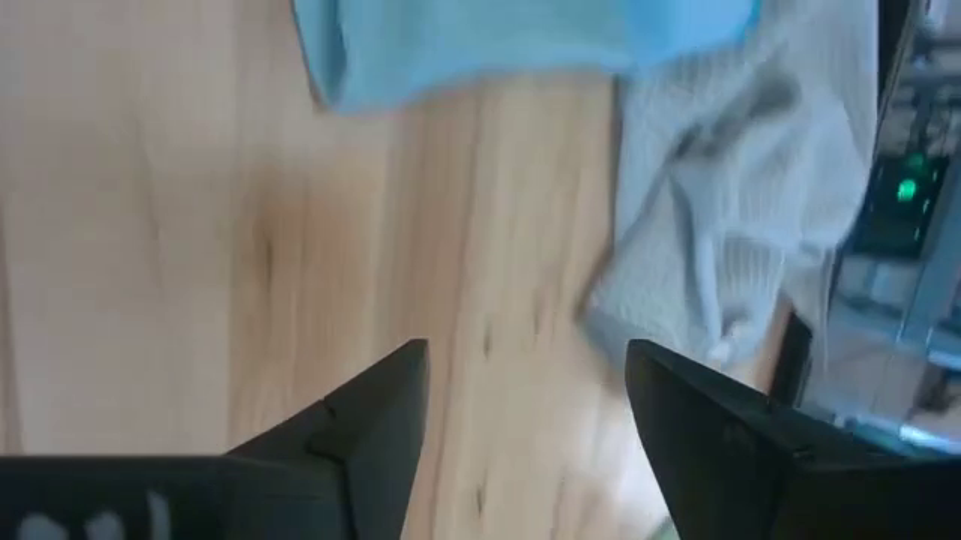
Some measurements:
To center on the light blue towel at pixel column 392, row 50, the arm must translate left.
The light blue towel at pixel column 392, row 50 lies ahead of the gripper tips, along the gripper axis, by 0.050 m.
